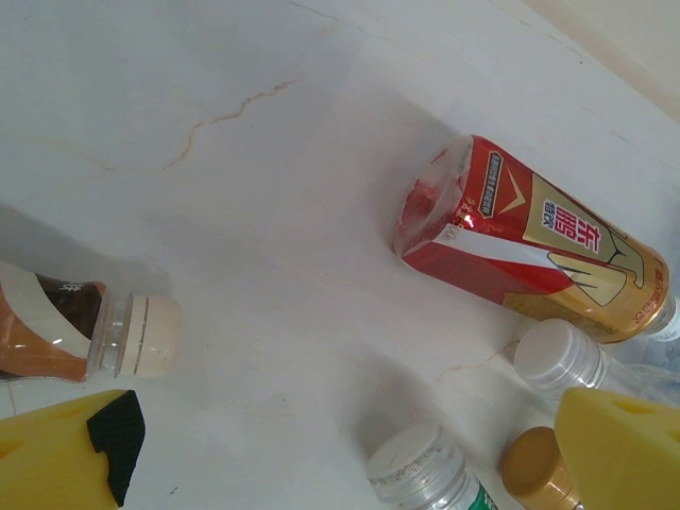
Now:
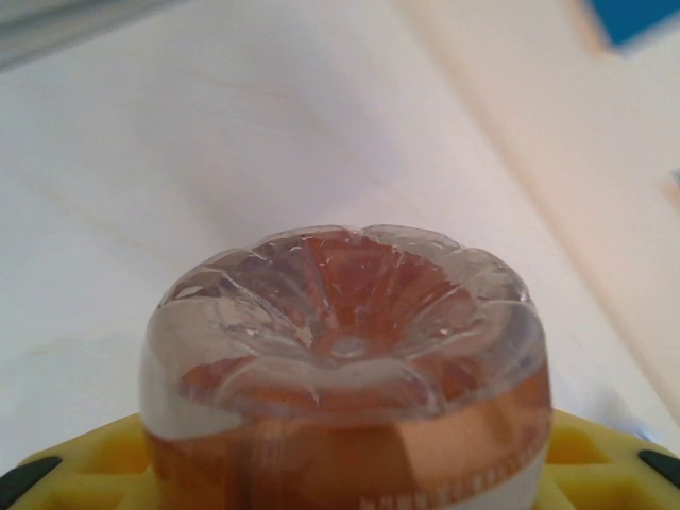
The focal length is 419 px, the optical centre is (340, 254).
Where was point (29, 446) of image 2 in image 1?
out of view
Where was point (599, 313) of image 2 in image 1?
[649, 104]
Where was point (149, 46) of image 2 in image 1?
out of view
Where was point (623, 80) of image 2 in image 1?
out of view
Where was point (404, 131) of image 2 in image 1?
out of view
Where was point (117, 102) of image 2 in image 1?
out of view
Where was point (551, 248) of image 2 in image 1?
[561, 41]
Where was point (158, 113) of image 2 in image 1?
out of view
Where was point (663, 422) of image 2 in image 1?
out of view
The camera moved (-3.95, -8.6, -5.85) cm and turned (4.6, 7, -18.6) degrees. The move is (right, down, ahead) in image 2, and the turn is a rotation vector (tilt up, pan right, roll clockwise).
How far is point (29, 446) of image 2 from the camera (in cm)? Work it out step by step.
Match in image 1: out of view, so can't triangulate
Depth ≈ 18.7 cm
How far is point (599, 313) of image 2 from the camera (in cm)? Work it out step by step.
Match in image 1: (649, 104)
Lens distortion: small
With the camera's turn undone = (649, 104) rotated by (-4.6, -7, 18.6) degrees = (596, 238)
Shift in y = 238 − 313 = -75 px
Pixels from centre = 238 − 254 = -16 px
Depth = (focal length × move down − pixels from centre × move ahead) ÷ shift = (419 × (-8.6) − (-16) × (-5.85)) ÷ (-75) = (-3603.4 − 93.6) ÷ (-75) = -3697 ÷ (-75) = 49.3 cm
